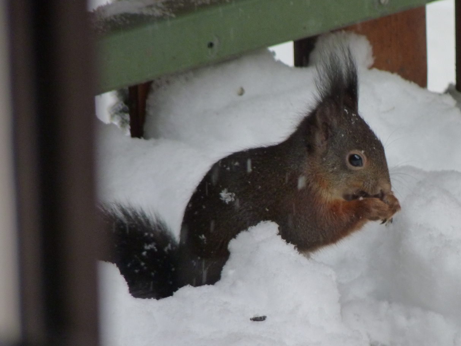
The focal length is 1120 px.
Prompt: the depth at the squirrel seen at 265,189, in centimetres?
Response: about 81.4 centimetres

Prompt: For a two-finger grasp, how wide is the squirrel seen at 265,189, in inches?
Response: about 3.3 inches

